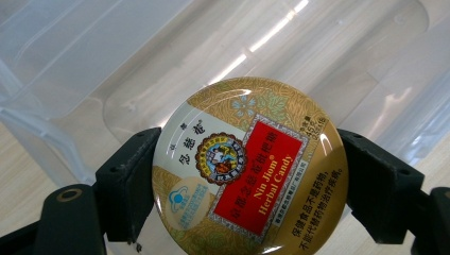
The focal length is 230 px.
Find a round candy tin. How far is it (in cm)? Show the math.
Location: (251, 172)
Endpoints: (154, 166), (346, 166)
Apparent span = 346 - 154 = 192 px
Physical span: about 6.7 cm
Depth = focal length * physical span / apparent span = 230 * 6.7 / 192 = 8.0 cm
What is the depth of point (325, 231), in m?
0.078
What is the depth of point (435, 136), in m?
0.211
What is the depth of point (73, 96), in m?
0.222
